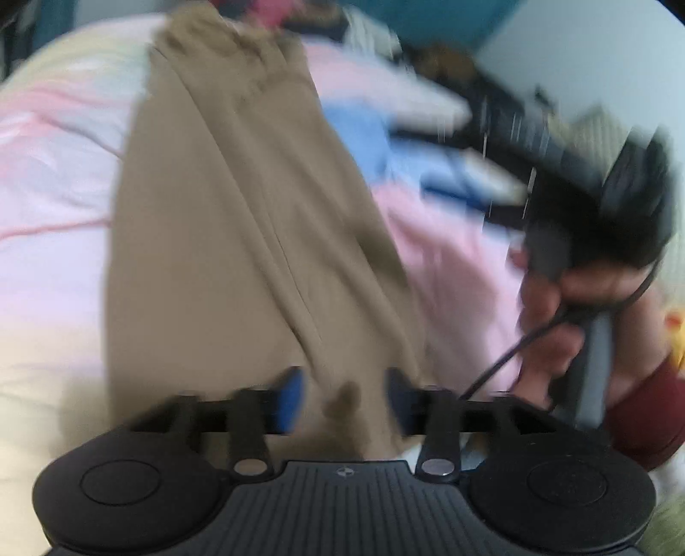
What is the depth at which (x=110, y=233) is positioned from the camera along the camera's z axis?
18.9 centimetres

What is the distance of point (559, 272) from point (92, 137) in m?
0.423

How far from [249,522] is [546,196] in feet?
0.641

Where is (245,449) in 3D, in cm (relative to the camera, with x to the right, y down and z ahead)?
(-2.4, 3.6, 6.7)

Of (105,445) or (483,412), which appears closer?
(105,445)

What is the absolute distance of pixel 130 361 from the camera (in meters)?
0.156

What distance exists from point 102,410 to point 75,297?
0.261 feet

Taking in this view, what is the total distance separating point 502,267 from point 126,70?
62.4cm

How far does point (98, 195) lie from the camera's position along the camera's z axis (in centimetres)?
20.0

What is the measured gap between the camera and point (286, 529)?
44 millimetres

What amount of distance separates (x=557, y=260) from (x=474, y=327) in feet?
0.527

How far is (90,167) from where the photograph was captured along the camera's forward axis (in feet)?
0.681

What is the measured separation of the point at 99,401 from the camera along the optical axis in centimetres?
13.5

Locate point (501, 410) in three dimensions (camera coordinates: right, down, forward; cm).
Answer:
(4.5, 3.3, 8.1)

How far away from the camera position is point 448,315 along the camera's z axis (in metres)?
0.304

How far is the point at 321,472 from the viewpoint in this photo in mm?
60

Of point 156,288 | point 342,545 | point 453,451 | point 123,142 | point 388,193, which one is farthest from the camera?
point 388,193

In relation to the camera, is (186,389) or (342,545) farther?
(186,389)

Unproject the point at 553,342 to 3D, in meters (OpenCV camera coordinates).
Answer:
(0.121, 0.026, 0.157)

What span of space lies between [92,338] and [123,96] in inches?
13.06

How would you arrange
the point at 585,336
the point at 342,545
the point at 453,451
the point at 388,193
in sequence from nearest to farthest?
the point at 342,545
the point at 453,451
the point at 585,336
the point at 388,193

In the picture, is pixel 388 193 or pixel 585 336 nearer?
pixel 585 336

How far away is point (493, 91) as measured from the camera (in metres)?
1.498
